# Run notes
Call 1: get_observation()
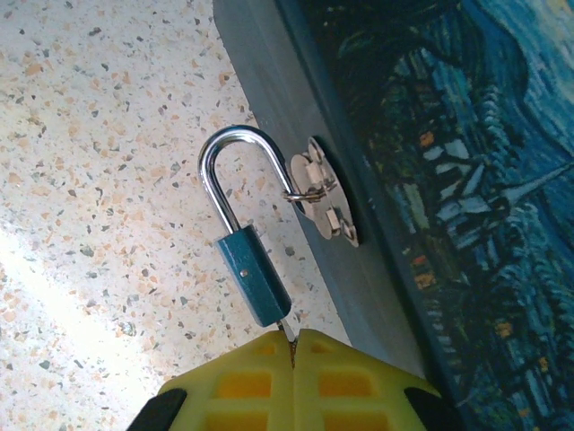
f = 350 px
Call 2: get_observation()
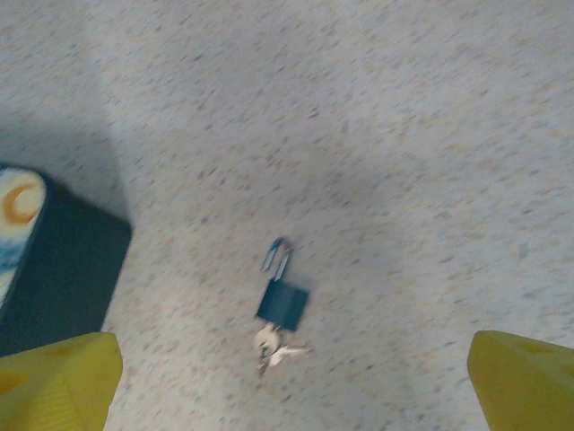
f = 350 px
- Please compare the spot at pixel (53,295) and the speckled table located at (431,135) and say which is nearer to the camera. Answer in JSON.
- {"value": "spot at pixel (53,295)"}
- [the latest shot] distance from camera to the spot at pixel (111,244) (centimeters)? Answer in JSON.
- {"value_cm": 21.0}
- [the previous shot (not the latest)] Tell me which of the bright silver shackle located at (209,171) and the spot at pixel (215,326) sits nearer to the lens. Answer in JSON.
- {"value": "bright silver shackle located at (209,171)"}
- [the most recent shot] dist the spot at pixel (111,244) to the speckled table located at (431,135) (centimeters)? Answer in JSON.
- {"value_cm": 21.1}
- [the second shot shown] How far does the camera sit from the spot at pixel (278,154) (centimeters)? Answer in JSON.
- {"value_cm": 23.4}
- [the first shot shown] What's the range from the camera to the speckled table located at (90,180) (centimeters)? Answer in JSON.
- {"value_cm": 12.1}
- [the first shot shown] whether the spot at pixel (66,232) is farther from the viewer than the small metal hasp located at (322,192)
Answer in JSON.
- {"value": true}
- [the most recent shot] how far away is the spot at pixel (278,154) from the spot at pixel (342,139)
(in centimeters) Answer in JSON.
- {"value_cm": 4.4}
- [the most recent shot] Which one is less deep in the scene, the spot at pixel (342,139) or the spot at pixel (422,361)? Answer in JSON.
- {"value": "spot at pixel (422,361)"}
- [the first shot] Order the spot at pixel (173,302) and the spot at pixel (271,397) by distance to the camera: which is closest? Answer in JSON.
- {"value": "spot at pixel (271,397)"}
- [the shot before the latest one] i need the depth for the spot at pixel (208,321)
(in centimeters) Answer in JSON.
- {"value_cm": 12.5}
